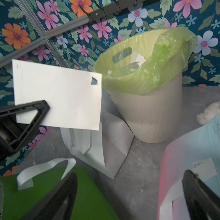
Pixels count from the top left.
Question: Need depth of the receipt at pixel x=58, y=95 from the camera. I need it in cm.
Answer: Around 19.5 cm

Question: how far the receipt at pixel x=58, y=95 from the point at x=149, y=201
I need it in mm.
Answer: Around 356 mm

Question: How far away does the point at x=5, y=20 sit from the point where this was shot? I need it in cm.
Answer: Around 68.2 cm

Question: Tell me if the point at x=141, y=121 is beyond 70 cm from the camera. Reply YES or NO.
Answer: NO

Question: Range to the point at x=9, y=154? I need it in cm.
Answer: Around 19.6 cm

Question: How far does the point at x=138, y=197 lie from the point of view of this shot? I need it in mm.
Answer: Around 362 mm

